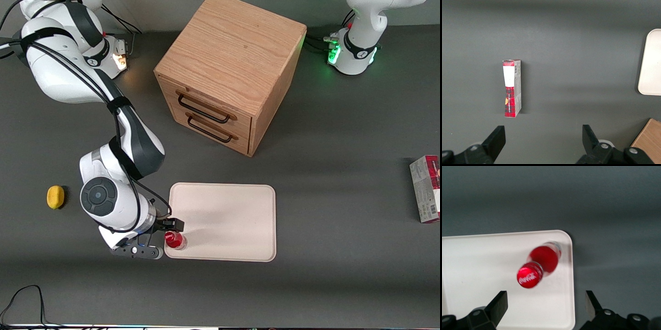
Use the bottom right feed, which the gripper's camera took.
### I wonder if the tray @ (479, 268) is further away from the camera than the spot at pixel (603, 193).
yes

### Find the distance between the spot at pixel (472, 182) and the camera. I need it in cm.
The depth is 32.4 cm.

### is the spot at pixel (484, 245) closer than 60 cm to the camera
yes

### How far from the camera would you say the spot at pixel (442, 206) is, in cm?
It's 33.9 cm away.

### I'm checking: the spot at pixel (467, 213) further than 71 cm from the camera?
no

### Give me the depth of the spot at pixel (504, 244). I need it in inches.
Its depth is about 13.2 in.

